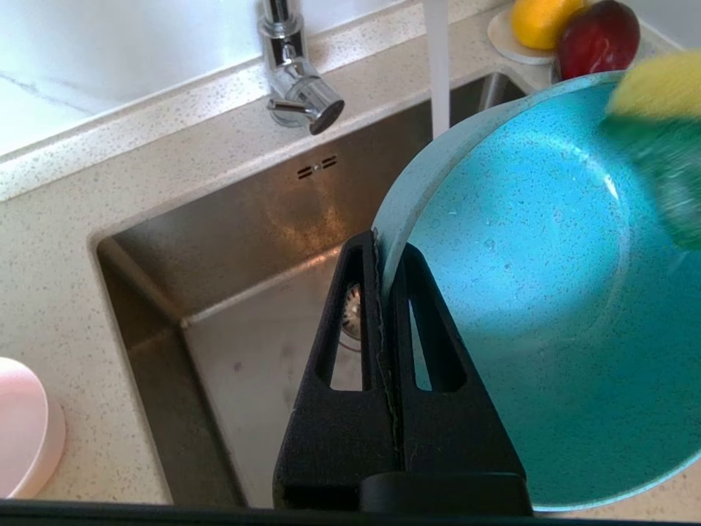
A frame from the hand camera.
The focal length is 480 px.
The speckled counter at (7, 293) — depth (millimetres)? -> About 419 mm.
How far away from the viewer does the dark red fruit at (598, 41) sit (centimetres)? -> It's roughly 45.0 cm from the lens.
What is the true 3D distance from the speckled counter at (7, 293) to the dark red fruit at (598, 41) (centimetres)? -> About 59.5 cm, straight-line.
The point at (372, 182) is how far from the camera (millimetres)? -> Approximately 592 mm.
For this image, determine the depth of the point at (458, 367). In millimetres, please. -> Looks like 92 mm.
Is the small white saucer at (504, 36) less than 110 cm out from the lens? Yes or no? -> Yes
